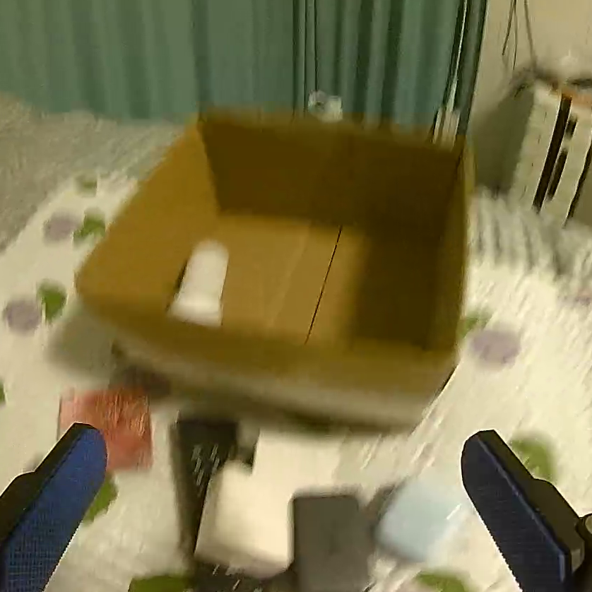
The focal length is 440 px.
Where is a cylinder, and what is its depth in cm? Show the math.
Location: (205, 275)
Edge pixels: (181, 277), (225, 286)
Apparent size = √((225 - 181)² + (286 - 277)²) = 45 px
Physical size ≈ 3.6 cm
Depth = focal length × physical size / apparent size = 440 × 3.6 / 45 = 35.2 cm
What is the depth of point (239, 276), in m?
0.363
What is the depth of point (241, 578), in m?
0.206
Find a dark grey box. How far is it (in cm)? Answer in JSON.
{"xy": [332, 544], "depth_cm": 21.2}
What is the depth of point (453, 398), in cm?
29.1
